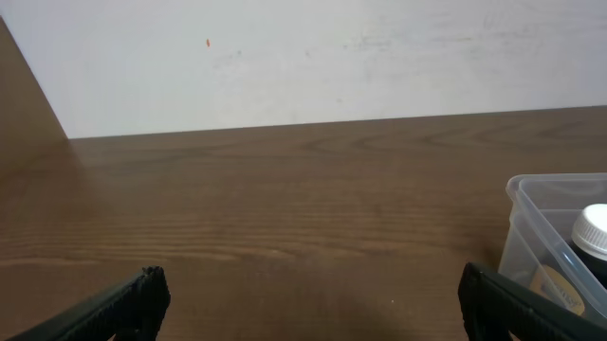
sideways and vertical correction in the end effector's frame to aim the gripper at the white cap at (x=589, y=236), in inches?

Go 6.5 in right and 1.6 in down.

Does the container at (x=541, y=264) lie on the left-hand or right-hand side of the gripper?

I'd say right.

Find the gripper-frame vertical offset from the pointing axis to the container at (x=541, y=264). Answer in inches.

Shift 3.1 in down.

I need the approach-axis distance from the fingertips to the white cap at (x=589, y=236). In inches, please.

It's 2.9 in.

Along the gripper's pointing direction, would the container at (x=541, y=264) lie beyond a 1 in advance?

Yes.

